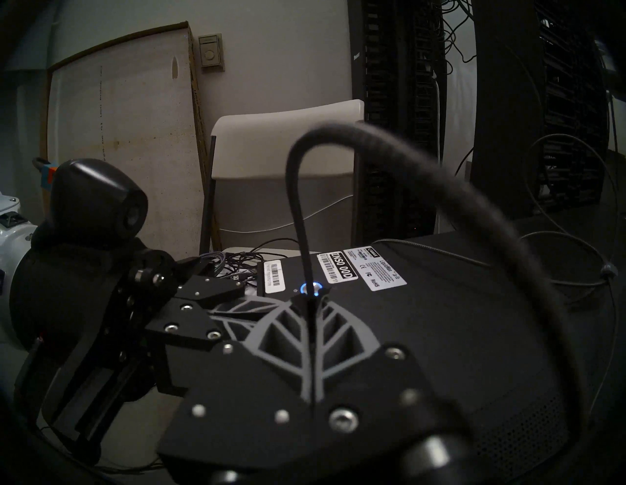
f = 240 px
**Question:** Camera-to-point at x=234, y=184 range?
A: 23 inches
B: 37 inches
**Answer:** B

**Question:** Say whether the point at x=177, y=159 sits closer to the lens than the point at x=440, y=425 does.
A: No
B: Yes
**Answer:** A

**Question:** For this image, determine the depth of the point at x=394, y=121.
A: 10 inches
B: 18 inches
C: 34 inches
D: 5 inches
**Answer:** C

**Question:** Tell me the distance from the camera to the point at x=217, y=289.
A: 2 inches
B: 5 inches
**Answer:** B

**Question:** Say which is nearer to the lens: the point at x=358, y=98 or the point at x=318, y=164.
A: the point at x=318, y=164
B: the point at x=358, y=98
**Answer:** A

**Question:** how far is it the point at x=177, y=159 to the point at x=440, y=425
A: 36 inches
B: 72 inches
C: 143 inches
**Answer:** A

